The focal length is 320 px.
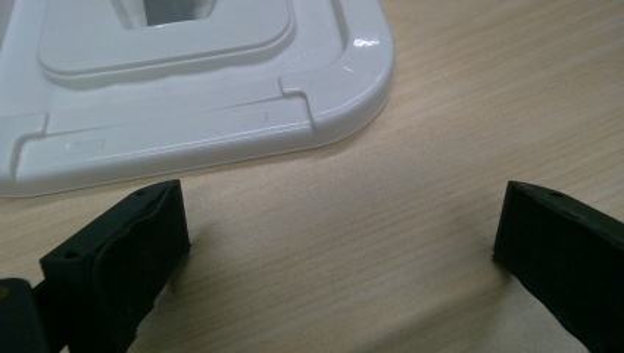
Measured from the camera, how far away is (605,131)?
0.384ft

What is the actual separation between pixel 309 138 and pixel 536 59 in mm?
104

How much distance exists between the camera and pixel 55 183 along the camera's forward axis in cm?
10.4

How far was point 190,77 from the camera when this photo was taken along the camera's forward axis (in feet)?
0.396

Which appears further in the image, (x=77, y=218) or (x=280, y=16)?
(x=280, y=16)

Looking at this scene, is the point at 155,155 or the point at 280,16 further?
the point at 280,16

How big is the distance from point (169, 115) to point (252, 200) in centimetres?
4.1

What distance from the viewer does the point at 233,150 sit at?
10.7 cm

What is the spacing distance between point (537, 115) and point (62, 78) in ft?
0.584

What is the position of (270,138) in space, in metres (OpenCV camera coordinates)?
(-0.014, -0.013, 0.107)

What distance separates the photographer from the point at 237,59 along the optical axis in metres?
0.121

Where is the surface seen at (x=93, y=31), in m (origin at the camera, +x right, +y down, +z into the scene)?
(-0.086, -0.057, 0.124)

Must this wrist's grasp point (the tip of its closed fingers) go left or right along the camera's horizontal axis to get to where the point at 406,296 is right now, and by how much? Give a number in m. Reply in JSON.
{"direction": "right", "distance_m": 0.018}

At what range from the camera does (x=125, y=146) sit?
10.4 cm

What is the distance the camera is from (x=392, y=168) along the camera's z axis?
0.111 meters

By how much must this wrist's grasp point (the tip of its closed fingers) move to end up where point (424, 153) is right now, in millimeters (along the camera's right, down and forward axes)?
(30, -16, 0)

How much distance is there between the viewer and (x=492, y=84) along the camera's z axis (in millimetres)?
127

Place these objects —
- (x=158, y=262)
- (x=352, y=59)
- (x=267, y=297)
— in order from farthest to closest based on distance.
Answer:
(x=352, y=59) → (x=267, y=297) → (x=158, y=262)

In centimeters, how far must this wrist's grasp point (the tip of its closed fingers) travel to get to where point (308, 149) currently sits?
2.0

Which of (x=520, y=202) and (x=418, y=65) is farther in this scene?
(x=418, y=65)

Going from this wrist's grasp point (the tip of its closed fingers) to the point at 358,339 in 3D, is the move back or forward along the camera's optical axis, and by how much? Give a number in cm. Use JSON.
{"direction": "back", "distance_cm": 2.5}

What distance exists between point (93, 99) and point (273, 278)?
9.4 centimetres

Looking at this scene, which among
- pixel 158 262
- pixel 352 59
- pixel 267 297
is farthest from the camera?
pixel 352 59

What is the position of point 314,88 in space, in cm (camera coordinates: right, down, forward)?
(0.1, -3.0, 11.0)

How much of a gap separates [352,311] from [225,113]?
0.245 ft

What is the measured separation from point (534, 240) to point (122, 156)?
11.9 cm

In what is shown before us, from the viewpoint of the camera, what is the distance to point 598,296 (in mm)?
61
